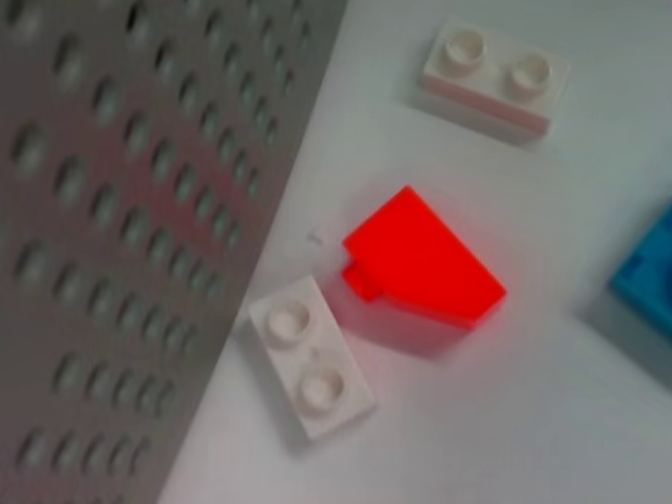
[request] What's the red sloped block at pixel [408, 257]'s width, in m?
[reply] 0.019m or so.
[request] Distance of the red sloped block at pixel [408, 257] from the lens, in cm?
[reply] Somewhere near 19.0cm.
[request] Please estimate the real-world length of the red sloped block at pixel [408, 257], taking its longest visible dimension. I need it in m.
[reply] 0.030m end to end.
